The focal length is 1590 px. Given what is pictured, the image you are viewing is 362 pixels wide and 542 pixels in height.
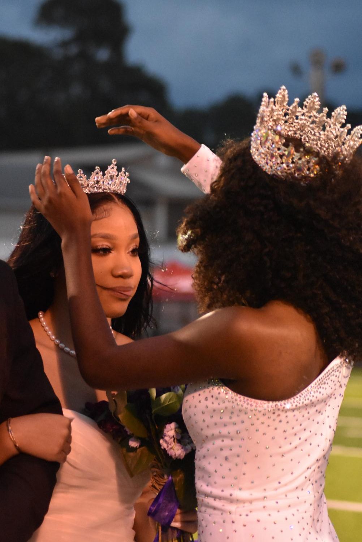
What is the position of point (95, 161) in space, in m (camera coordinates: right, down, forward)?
(-4.04, -5.20, 75.62)

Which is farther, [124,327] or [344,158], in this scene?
[124,327]

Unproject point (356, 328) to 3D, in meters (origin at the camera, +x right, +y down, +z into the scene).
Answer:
(0.51, 0.17, 4.61)

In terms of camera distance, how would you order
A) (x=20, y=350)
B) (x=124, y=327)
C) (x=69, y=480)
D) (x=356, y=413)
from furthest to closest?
(x=356, y=413) > (x=124, y=327) > (x=69, y=480) > (x=20, y=350)

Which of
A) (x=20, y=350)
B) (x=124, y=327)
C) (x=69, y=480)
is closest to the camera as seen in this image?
(x=20, y=350)

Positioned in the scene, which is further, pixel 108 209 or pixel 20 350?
pixel 108 209

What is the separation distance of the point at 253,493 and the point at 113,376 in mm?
528

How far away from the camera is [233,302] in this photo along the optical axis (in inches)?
189

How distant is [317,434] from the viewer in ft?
15.5

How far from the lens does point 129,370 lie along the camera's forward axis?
14.6 feet

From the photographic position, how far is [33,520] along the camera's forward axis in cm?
415

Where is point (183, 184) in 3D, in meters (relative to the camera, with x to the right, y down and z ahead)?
(0.13, -4.01, 73.62)

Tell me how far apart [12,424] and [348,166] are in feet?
4.17

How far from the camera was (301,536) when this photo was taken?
4.55 metres

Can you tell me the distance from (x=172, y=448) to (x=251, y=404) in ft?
2.89

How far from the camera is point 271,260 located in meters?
4.53

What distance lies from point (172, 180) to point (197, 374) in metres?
68.9

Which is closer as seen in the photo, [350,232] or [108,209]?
[350,232]

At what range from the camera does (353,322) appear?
4.58 m

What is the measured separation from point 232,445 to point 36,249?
225 centimetres

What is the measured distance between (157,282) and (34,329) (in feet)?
4.68

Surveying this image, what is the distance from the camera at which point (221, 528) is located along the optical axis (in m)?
4.56

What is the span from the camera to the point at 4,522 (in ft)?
13.0
